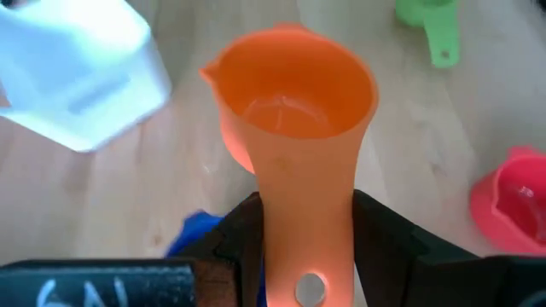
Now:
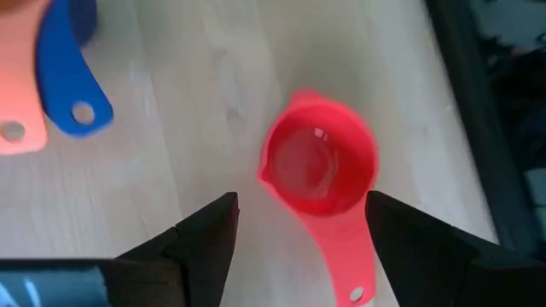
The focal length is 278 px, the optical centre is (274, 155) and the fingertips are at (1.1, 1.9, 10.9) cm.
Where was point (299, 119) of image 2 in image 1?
[512, 173]
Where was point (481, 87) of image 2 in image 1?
out of view
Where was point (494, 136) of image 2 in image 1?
out of view
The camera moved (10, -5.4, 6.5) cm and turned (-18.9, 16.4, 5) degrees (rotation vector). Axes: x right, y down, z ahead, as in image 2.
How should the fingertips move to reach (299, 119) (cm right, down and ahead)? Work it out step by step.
Match in image 1: (512, 173)
Lens distortion: small
With the camera's turn undone = (512, 173) rotated by (18.9, -16.4, -5) degrees = (402, 69)
Parallax in x = 402 - 299 = 103 px
Pixels from centre = 402 - 274 = 128 px
Depth = (focal length * move right - pixels from centre * move ahead) / parallax = (278 * 10 - 128 * 6.5) / 103 = (2780 - 832) / 103 = 1948 / 103 = 18.9 cm
Right of the camera = (x - centre x) * depth / focal length = (299 - 274) * 18.9 / 278 = 1.7 cm
Down from the camera = (y - centre y) * depth / focal length = (119 - 155) * 18.9 / 278 = -2.4 cm
From the fingertips = (right, down, depth) - fingertips = (1.7, -2.4, 18.9) - (1.1, 1.9, 10.9) = (0.6, -4.3, 8.0) cm
Between the fingers? no
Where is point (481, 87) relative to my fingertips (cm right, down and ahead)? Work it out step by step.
Match in image 1: out of view, so can't triangulate
Depth by eye: about 24.0 cm
Right of the camera: about 18.1 cm
Down from the camera: about -5.9 cm
From the fingertips = (right, down, depth) - fingertips = (18.1, -5.9, 24.0) - (1.1, 1.9, 10.9) = (17.0, -7.8, 13.1) cm
Between the fingers? no
